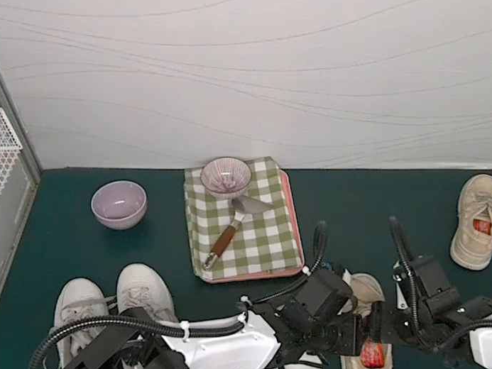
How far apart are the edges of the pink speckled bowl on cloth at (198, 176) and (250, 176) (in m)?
0.119
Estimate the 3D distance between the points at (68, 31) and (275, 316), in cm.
68.4
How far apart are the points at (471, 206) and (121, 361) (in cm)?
82.3
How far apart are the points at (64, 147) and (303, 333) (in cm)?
77.8
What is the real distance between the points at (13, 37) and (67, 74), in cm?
11.1
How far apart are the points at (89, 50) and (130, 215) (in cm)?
33.5
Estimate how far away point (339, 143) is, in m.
1.227
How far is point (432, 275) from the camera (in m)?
0.712
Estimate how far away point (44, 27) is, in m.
0.973
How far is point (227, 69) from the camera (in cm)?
106.1
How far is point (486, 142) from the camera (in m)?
1.197
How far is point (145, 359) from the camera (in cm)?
53.7
